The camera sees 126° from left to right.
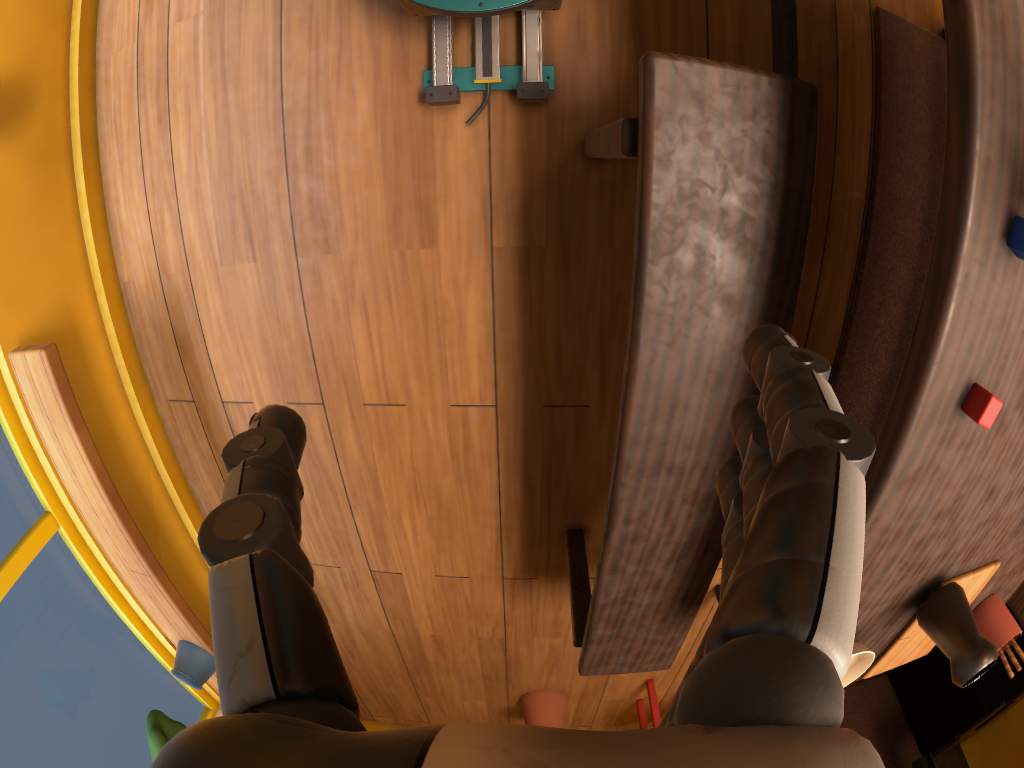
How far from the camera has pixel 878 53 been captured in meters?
0.749

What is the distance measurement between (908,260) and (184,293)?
219.4 cm

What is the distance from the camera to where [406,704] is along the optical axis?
90.20 inches

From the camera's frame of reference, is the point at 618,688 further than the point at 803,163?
Yes

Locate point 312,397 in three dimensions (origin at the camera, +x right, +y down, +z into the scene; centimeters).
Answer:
(-59.7, 4.0, 130.5)

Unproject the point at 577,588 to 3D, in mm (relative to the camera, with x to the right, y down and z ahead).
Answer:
(194, 605, 1279)

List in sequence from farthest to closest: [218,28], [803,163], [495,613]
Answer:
[495,613] → [218,28] → [803,163]

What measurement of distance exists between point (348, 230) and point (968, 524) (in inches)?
57.26

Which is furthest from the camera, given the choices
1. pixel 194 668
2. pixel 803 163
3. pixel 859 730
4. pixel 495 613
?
pixel 859 730

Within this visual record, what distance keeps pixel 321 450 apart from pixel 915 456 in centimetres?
148.3

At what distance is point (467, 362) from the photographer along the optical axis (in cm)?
123.9

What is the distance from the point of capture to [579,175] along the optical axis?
1006 millimetres

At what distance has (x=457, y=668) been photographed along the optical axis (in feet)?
6.609

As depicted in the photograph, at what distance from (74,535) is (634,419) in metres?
1.687

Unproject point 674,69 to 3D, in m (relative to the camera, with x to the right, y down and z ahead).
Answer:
(0.214, -0.414, 0.490)

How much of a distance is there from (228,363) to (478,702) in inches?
87.25

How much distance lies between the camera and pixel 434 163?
1.001 meters

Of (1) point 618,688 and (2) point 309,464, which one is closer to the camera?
(2) point 309,464

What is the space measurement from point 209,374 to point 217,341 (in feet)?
0.439

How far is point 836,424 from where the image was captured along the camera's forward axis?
0.069 metres

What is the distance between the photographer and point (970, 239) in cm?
29.3

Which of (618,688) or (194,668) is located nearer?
(194,668)

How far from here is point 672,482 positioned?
2.612 feet
